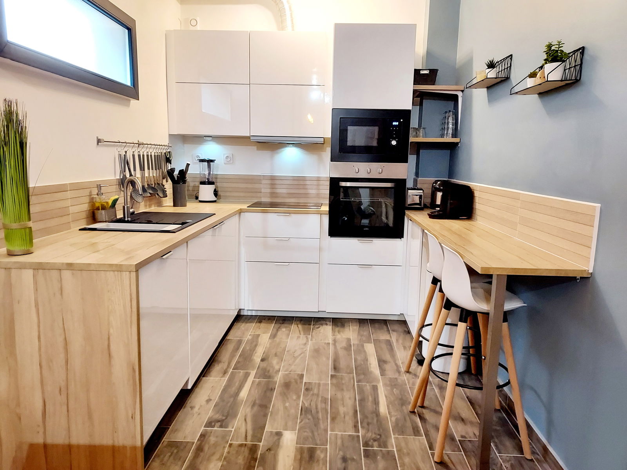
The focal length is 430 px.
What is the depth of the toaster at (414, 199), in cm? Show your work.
Edges: (414, 187), (414, 208)
Real span ≈ 18.1 cm
Apparent span = 208 − 187 = 21 px
Depth = focal length × real span / apparent span = 430 × 18.1 / 21 = 370.6 cm
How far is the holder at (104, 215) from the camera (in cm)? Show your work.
Edges: (93, 217), (116, 214)
Real span ≈ 13.3 cm
Apparent span = √((116 − 93)² + (217 − 214)²) = 23 px
Depth = focal length × real span / apparent span = 430 × 13.3 / 23 = 248.7 cm
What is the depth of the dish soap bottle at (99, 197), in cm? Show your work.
Edges: (99, 183), (100, 210)
Real span ≈ 14.9 cm
Apparent span = √((100 − 99)² + (210 − 183)²) = 27 px
Depth = focal length × real span / apparent span = 430 × 14.9 / 27 = 237.3 cm
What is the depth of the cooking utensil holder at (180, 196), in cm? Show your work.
Edges: (179, 183), (180, 207)
Real span ≈ 18.4 cm
Apparent span = √((180 − 179)² + (207 − 183)²) = 24 px
Depth = focal length × real span / apparent span = 430 × 18.4 / 24 = 329.7 cm
